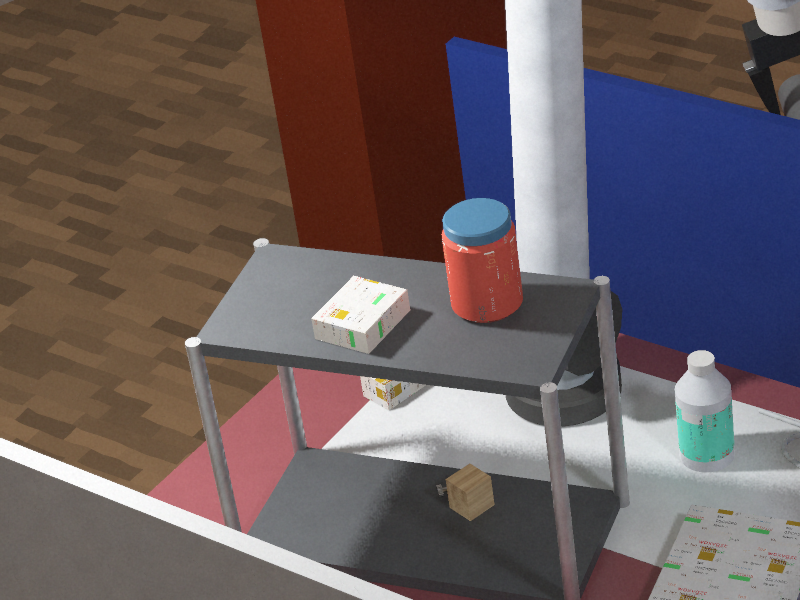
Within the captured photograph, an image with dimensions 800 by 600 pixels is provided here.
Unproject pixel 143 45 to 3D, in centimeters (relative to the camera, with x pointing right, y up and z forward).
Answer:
(-54.0, 53.6, 515.7)

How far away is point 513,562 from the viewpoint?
2.685 m

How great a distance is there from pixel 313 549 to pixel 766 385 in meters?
0.584

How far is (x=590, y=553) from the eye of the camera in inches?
105.56

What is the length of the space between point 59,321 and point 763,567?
2.040m

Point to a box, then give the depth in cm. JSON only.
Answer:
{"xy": [361, 314], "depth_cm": 254.4}

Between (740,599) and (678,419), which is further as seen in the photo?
(678,419)

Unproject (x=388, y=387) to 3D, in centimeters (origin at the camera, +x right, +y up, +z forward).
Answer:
(-1.4, -10.5, 294.1)

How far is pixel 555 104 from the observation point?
268.6cm

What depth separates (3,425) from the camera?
414.4 centimetres

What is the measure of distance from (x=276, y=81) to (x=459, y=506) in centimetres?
128.5

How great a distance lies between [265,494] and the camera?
9.383ft

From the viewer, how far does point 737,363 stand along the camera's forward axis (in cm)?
319.4

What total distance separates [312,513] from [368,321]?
1.146 ft

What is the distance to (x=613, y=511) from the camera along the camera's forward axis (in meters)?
2.736

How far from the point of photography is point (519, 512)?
2751 millimetres

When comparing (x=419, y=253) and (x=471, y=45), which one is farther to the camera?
(x=419, y=253)

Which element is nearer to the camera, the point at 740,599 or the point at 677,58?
the point at 740,599

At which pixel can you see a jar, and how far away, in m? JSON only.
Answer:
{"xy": [482, 260], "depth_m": 2.499}
